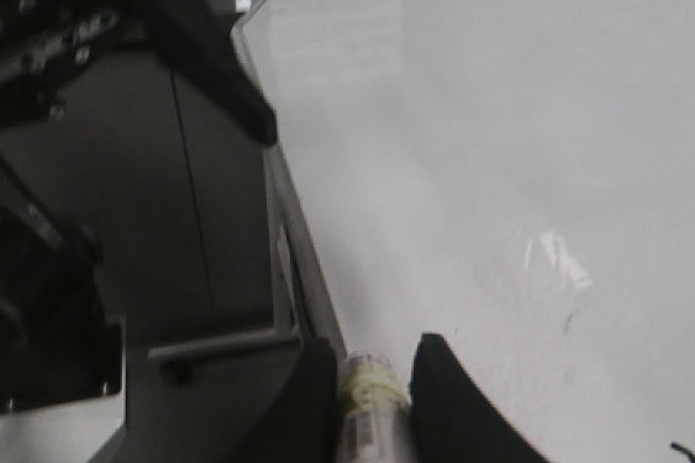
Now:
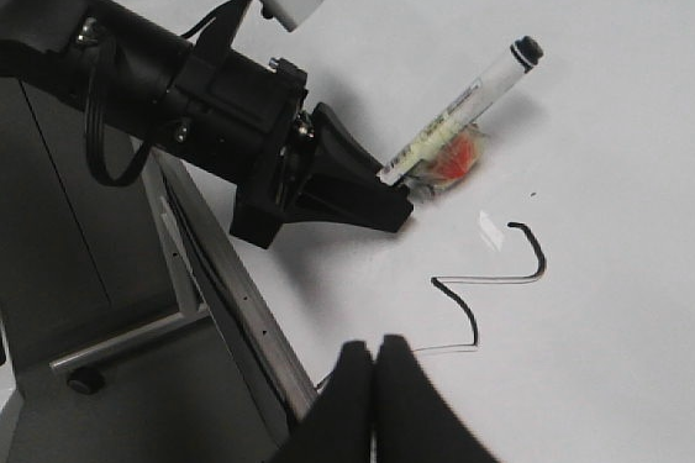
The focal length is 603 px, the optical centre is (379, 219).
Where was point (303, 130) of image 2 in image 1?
moved
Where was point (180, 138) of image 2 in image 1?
moved
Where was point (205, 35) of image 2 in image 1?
moved
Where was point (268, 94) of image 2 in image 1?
moved
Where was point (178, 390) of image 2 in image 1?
[256, 404]
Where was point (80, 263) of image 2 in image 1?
[196, 265]
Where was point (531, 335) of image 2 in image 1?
out of view
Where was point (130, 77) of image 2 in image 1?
moved
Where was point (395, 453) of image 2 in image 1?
on the gripper
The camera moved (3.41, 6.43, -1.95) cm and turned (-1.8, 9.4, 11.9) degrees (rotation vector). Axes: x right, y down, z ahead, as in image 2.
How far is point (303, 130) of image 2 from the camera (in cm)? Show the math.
Match in image 1: it moved, so can't triangulate
Depth ≈ 31.8 cm
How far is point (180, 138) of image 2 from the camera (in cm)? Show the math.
Match in image 1: it moved, so can't triangulate
Depth ≈ 30.5 cm
